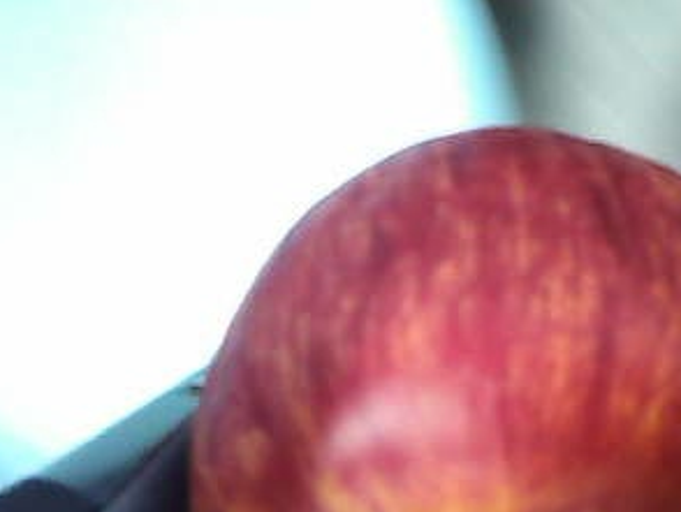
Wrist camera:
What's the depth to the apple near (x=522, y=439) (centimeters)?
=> About 8.3 cm from the camera.
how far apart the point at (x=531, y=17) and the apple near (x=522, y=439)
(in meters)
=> ~0.165 m
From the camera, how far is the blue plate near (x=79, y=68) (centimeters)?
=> The depth is 27.3 cm.
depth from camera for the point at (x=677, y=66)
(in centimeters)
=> The point at (x=677, y=66) sits about 21.9 cm away.
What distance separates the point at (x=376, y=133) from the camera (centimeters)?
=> Somewhere near 24.1 cm.
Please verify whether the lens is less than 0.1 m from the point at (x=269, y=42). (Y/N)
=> N
